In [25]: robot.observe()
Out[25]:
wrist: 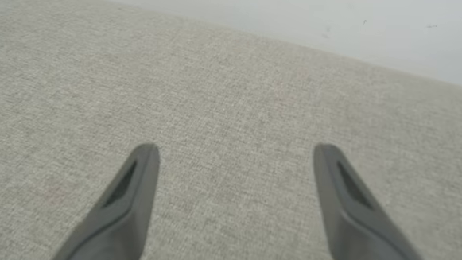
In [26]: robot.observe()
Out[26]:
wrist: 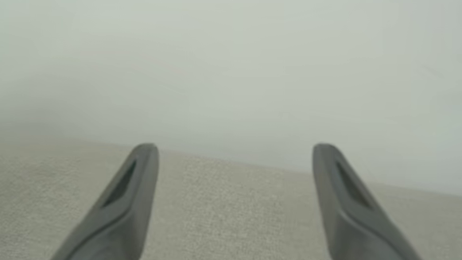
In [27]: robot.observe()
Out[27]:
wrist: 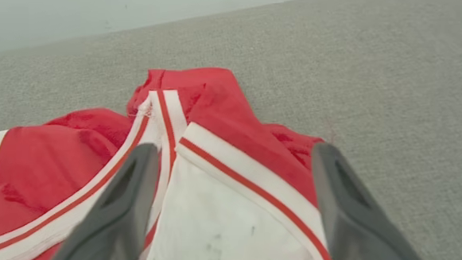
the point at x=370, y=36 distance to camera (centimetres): 36.4
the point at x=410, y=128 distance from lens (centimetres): 26.8
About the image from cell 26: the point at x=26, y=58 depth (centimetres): 68.7
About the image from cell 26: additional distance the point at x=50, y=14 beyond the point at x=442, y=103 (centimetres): 9.6
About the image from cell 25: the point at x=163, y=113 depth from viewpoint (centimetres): 22.6
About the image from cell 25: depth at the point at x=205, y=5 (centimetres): 50.3
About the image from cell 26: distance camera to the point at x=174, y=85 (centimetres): 63.4
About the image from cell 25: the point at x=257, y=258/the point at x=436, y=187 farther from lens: point at x=436, y=187
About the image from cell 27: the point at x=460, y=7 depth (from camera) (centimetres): 40.4
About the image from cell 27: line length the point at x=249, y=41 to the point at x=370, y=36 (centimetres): 11.4
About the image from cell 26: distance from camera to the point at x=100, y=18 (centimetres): 61.8
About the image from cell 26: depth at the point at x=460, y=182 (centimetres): 58.0
